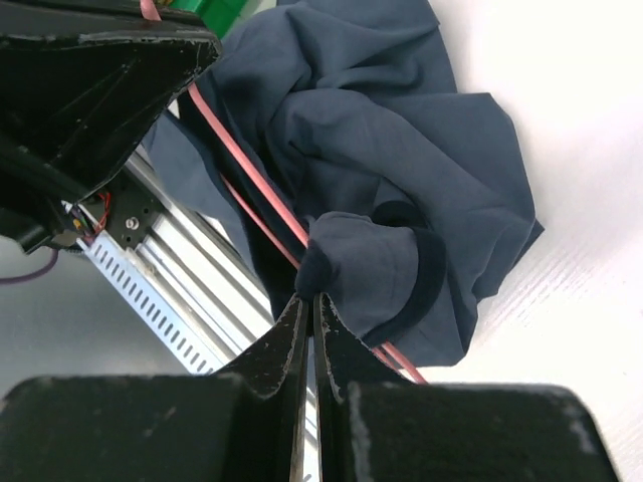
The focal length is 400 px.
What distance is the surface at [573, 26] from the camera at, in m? 0.283 m
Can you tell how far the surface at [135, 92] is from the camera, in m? 0.150 m
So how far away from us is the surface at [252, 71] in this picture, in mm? 298 mm
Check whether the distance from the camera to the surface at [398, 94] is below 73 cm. yes
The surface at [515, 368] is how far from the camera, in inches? 12.3 in
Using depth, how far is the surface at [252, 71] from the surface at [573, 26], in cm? 23.7 cm
